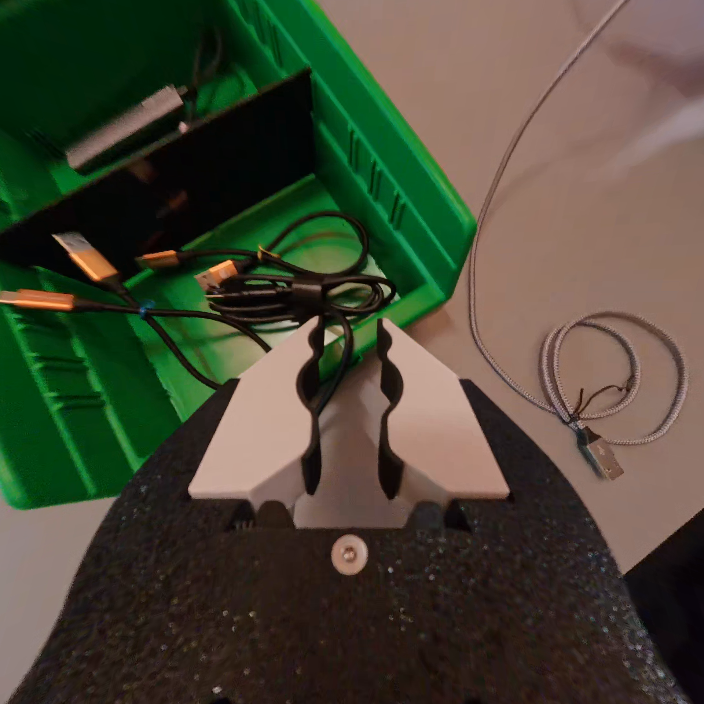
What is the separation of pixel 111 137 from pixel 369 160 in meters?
0.219

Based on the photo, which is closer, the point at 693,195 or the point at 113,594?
the point at 113,594

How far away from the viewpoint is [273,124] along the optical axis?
18.2cm

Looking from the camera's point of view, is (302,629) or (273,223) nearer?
(302,629)

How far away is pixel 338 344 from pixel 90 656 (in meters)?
0.140

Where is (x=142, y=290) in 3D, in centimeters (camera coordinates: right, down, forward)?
(-16.1, -4.7, 22.6)

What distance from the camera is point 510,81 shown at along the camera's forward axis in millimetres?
253

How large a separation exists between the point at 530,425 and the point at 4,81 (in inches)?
16.89

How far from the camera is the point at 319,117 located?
7.39 inches

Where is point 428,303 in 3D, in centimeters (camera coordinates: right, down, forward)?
(4.4, -2.8, 17.2)

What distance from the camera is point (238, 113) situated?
0.164 m

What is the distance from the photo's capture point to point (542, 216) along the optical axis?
234 mm

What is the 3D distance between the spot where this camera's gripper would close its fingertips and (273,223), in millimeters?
135

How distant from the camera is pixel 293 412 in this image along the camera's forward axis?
3.27 inches

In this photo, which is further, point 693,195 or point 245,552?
point 693,195

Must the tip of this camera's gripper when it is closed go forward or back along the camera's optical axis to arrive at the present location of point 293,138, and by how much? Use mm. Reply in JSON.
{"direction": "forward", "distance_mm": 46}

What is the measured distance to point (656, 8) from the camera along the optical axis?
0.261 meters

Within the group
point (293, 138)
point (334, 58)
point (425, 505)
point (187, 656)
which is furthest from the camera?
point (293, 138)

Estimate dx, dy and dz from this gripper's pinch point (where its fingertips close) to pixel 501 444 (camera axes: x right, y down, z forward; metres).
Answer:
(0.037, 0.038, -0.079)

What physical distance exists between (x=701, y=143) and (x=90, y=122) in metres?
0.496

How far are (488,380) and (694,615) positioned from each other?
252 millimetres

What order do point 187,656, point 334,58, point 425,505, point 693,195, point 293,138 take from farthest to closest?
point 693,195 → point 293,138 → point 334,58 → point 425,505 → point 187,656

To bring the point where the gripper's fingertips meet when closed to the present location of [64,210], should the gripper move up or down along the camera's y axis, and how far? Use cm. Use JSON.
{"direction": "up", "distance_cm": 6.1}

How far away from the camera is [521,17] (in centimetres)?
26.3

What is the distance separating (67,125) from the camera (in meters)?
0.233

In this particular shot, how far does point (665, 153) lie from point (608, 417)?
0.223m

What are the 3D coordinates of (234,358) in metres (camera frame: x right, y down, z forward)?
(-0.087, 0.005, 0.219)
